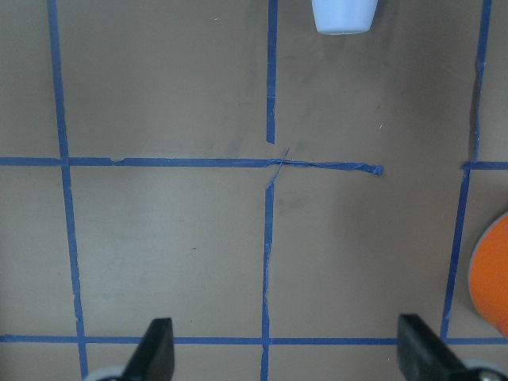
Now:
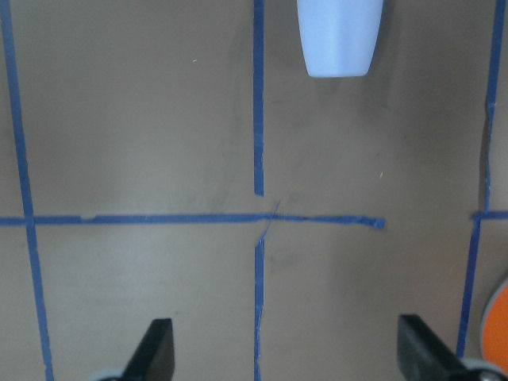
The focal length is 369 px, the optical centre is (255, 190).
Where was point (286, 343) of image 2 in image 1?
[291, 280]
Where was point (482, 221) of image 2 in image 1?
[472, 170]
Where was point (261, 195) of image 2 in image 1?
[272, 143]
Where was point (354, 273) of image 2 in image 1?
[354, 216]
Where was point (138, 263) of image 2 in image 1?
[161, 203]
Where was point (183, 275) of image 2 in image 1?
[201, 215]
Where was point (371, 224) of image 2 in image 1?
[371, 171]
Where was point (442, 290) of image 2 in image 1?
[433, 234]
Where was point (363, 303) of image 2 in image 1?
[362, 245]
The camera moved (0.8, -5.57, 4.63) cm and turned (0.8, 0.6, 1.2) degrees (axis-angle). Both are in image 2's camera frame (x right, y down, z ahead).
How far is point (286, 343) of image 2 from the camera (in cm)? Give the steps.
In image 1: (291, 280)
Lens distortion: small
Corrected for the turn = (291, 280) rotated by (-0.8, -0.6, -1.2) degrees = (289, 285)
Disparity in y = 285 − 343 = -58 px
Pixels from centre = 285 − 190 = 95 px
Depth = (focal length × move down − pixels from centre × move ahead) ÷ disparity = (369 × (-5.57) − 95 × 4.63) ÷ (-58) = (-2055.33 − 439.85) ÷ (-58) = -2495.18 ÷ (-58) = 43.0 cm
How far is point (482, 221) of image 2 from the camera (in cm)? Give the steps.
In image 1: (472, 170)
Lens distortion: small
Corrected for the turn = (472, 170) rotated by (-0.8, -0.6, -1.2) degrees = (466, 171)
Disparity in y = 171 − 221 = -50 px
Pixels from centre = 171 − 190 = -19 px
Depth = (focal length × move down − pixels from centre × move ahead) ÷ disparity = (369 × (-5.57) − (-19) × 4.63) ÷ (-50) = (-2055.33 − (-87.97)) ÷ (-50) = -1967.36 ÷ (-50) = 39.3 cm
